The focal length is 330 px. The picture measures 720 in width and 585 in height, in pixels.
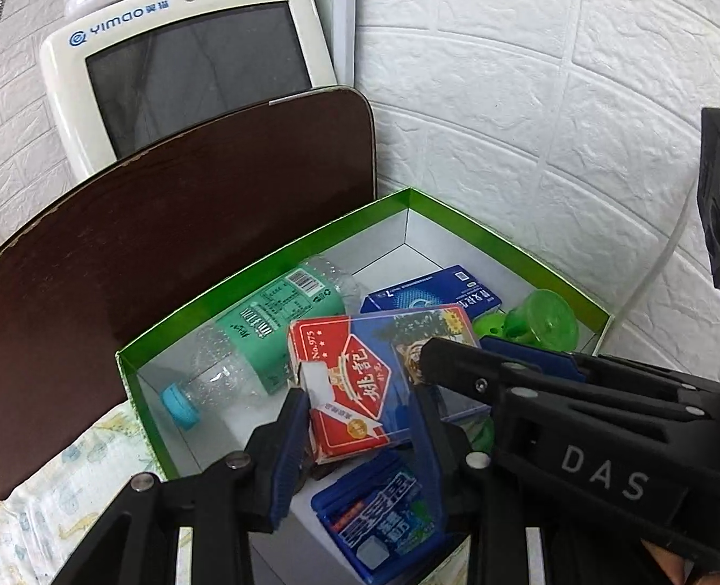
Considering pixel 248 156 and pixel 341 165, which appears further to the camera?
pixel 341 165

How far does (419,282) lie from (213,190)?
0.16 m

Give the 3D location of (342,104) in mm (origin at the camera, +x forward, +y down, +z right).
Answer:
(212, -138, -13)

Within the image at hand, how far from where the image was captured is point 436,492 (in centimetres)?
6.9

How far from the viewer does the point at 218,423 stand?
8.06 inches

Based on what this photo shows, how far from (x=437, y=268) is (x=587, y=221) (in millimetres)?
155

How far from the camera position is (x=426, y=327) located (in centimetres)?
14.3

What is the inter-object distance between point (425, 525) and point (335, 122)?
254 millimetres

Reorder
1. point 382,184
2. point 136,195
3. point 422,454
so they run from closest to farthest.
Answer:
1. point 422,454
2. point 136,195
3. point 382,184

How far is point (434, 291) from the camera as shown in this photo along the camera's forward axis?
0.25 meters

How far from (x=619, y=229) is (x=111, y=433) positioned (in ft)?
1.29

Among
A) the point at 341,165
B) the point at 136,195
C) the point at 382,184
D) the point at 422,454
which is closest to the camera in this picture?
the point at 422,454

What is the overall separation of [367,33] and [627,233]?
25.3cm

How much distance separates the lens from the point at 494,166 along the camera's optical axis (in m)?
0.22

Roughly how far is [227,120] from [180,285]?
11.0 cm

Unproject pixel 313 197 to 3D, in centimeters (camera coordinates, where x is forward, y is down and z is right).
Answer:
(24.4, -7.3, -3.5)

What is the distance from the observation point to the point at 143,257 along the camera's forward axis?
166mm

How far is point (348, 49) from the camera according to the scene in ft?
0.73

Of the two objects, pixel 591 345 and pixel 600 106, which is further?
pixel 591 345

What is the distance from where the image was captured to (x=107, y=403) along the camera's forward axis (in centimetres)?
18.1

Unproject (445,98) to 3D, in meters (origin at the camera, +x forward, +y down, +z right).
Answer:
(0.212, -0.148, 0.063)

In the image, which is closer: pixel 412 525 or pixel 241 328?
pixel 412 525

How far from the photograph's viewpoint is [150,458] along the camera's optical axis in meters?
0.18
